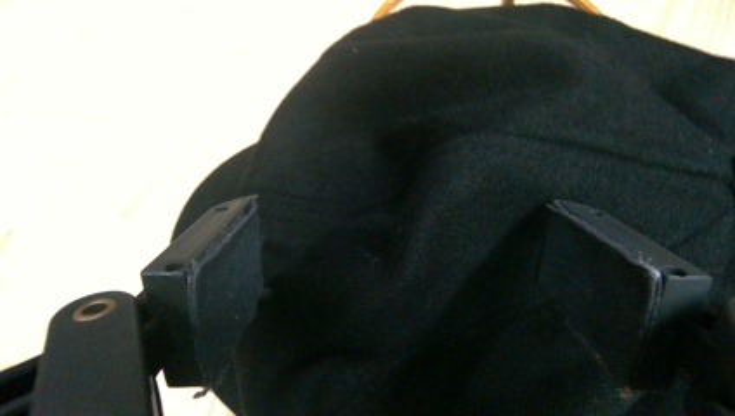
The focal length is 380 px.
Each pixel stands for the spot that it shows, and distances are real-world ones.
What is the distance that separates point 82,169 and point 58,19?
128 mm

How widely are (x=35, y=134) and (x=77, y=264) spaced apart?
0.097 meters

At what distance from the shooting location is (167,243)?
8.06 inches

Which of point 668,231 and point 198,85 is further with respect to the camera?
point 198,85

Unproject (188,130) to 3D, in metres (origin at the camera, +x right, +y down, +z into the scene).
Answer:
(-0.109, -0.047, 0.228)

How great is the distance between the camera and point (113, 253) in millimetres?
204

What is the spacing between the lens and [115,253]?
20.4 centimetres

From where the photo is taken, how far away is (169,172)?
0.219 metres

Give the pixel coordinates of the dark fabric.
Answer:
(451,193)

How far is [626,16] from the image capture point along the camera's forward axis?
234 millimetres

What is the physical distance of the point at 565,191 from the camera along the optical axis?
0.105 metres

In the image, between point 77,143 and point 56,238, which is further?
point 77,143

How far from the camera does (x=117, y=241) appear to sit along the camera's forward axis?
20.6cm

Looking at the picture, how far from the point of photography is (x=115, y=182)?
0.219 metres

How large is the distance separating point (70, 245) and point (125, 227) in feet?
0.103

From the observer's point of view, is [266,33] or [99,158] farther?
[266,33]

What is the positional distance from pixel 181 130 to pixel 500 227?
20.2 centimetres

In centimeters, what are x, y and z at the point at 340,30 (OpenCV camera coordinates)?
(-1.8, -11.7, 24.7)
